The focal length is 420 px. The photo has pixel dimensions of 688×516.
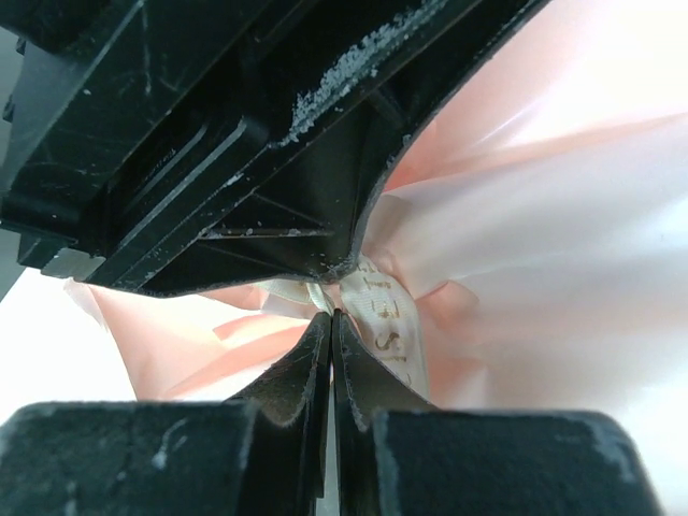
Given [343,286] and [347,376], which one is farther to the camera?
[343,286]

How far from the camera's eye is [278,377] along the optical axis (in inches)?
3.44

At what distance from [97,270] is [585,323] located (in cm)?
15.0

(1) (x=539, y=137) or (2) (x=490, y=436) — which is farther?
(1) (x=539, y=137)

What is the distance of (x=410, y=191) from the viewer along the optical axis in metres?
0.15

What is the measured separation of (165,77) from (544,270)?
139mm

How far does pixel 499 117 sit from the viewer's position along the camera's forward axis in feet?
0.55

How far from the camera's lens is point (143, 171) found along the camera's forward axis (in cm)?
7.0

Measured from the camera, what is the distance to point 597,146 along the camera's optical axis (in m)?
0.15

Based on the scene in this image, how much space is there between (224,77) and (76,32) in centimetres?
1.8

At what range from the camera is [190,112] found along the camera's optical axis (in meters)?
0.06

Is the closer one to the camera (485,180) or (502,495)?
(502,495)

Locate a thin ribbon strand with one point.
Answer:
[317,294]

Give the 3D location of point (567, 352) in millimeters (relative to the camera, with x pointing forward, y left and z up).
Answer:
(150, -80, -33)

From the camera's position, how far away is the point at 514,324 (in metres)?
0.15

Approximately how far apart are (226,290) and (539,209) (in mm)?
115

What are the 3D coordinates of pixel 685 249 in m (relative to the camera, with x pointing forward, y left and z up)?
(0.134, -0.110, 0.004)

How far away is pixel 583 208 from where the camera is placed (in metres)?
0.15
